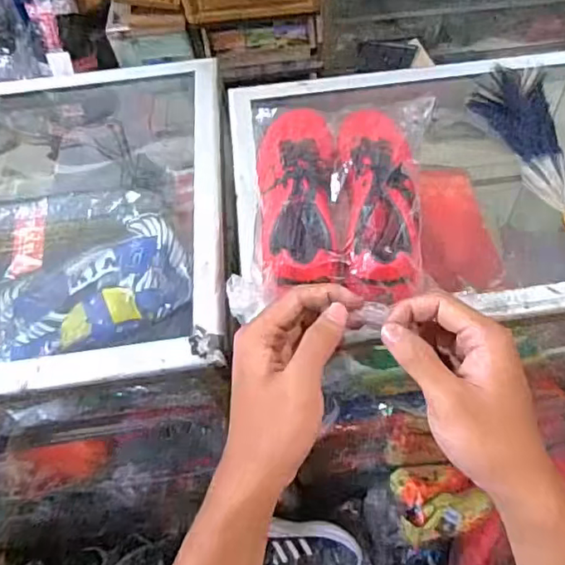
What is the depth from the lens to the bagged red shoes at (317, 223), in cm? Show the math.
Edge pixels: (370, 108), (370, 301)
Physical span across the line of sight ≈ 19.6 cm
Span in the image = 301 - 108 = 193 px
Focal length ≈ 560 px
Depth = focal length · physical span / span in the image = 560 · 19.6 / 193 = 56.9 cm
